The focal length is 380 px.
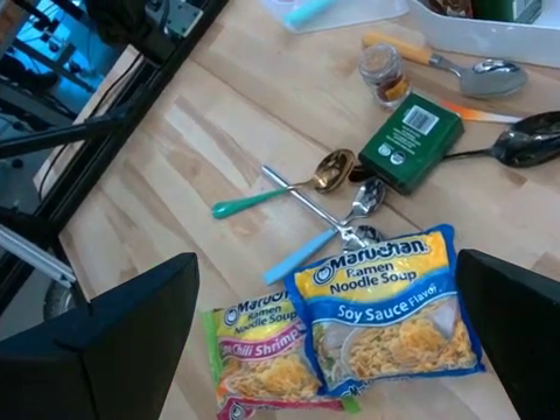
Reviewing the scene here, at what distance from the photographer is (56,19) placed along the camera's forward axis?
2.405 m

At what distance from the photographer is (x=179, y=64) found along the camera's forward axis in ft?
2.038

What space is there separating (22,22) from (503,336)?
1677 mm

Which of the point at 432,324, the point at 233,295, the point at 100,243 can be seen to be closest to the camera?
the point at 432,324

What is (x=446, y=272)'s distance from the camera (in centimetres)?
29.5

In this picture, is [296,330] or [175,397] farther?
[175,397]

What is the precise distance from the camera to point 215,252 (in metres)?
0.462

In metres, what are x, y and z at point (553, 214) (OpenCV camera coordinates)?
(0.217, 0.003, 0.288)

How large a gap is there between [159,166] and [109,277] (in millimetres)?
174

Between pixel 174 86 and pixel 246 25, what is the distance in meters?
0.151

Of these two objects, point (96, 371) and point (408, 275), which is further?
point (408, 275)

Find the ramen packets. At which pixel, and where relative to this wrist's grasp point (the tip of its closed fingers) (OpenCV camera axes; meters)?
(386, 313), offset (0.065, 0.061, 0.178)

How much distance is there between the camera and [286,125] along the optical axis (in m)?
0.464

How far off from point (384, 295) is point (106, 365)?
25.2cm

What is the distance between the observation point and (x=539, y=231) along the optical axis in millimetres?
290

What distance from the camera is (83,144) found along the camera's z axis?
2.166 ft

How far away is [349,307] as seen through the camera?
29.7cm

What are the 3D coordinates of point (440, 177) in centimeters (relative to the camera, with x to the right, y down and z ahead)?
(14.9, -3.0, 34.4)
